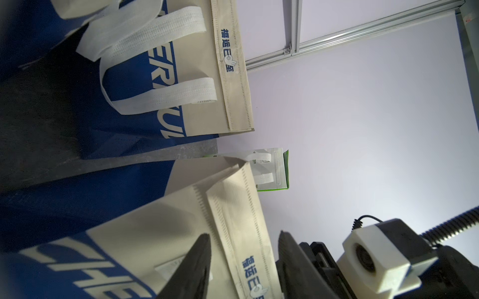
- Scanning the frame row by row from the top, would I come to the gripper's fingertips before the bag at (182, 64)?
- no
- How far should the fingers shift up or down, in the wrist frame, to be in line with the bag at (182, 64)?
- 8 centimeters up
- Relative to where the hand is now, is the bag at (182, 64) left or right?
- left
